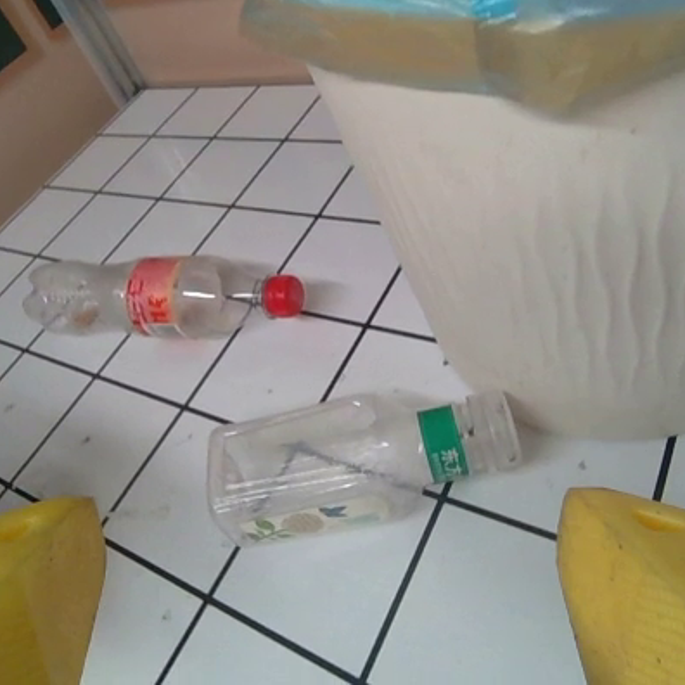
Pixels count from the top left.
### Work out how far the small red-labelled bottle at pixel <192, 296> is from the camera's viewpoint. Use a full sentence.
Relative to the camera, the small red-labelled bottle at pixel <192, 296> sits at a depth of 496 mm.

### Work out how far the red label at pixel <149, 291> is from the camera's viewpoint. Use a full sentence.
Relative to the camera, the red label at pixel <149, 291> sits at a depth of 495 mm.

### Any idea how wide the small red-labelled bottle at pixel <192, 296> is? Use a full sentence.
The width of the small red-labelled bottle at pixel <192, 296> is 58 mm.

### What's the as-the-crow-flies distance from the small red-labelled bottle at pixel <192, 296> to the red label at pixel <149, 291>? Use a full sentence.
In the real scene, the small red-labelled bottle at pixel <192, 296> and the red label at pixel <149, 291> are separated by 32 mm, point to point.

